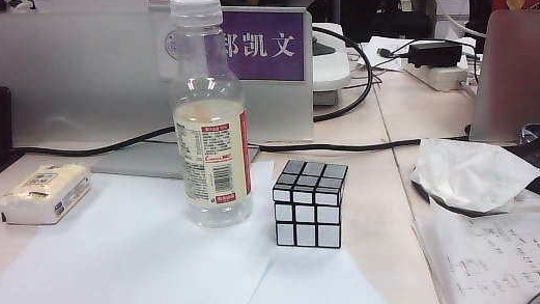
Operator: Would the silver cube puzzle need a longer hook than the power strip to pull it in to the camera?
Robot: No
Operator: A bar sliding in from the left side of the image would reach which one last, the power strip or the silver cube puzzle?
Robot: The power strip
Operator: From this camera angle, which side of the power strip should you search to find the silver cube puzzle: right or left?
Robot: Left
Operator: If the camera fired its flash, would the silver cube puzzle catch less of that light than the power strip?
Robot: No
